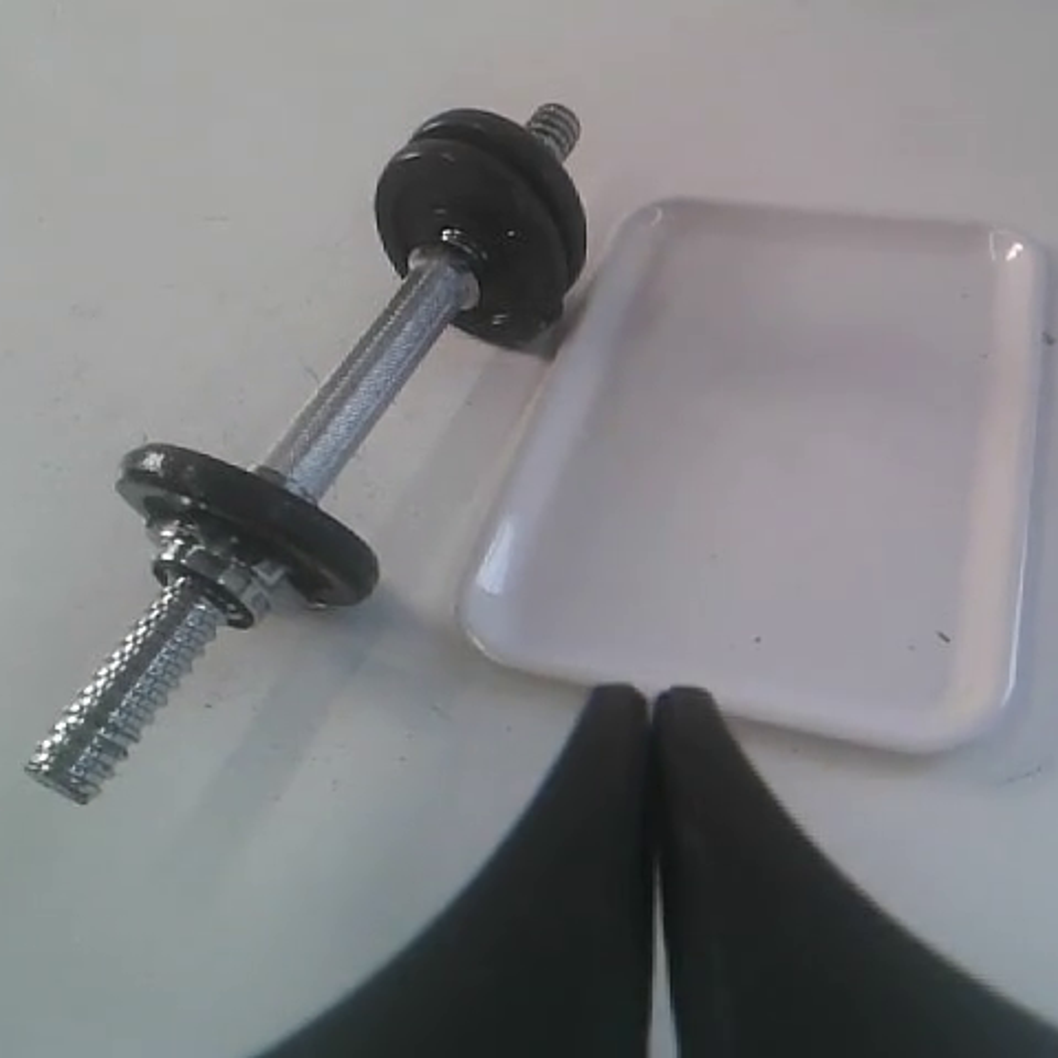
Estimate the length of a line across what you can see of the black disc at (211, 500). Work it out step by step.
Real size ≈ 9.3 cm
Edges: (124, 456), (374, 583)
Size in the image = sqrt((374 - 124)^2 + (583 - 456)^2) = 280 px
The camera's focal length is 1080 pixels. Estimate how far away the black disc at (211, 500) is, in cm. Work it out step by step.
Distance from the camera = focal length * real size / size in the image = 1080 * 9.3 / 280 = 35.9 cm
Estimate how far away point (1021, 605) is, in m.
0.404
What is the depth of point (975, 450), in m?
0.452
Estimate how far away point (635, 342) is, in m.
0.510
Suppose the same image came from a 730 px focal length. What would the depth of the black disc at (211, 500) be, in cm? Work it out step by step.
Distance from the camera = focal length * real size / size in the image = 730 * 9.3 / 280 = 24.2 cm
